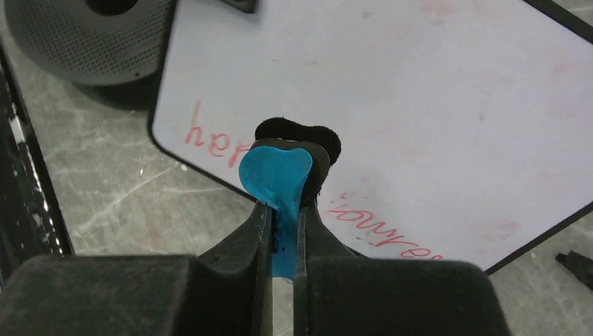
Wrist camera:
what is distance of the blue-and-black eraser near <283, 171> to the camera
In mm, please.
about 121 mm

Which has more distance from the camera: point <127, 278> or point <191, 138>?
point <191, 138>

Give the depth of point <455, 211> relative to the camera. In mm, please.
about 222 mm

How far off is point <203, 219> from whoever took this picture (mm)?
about 321 mm

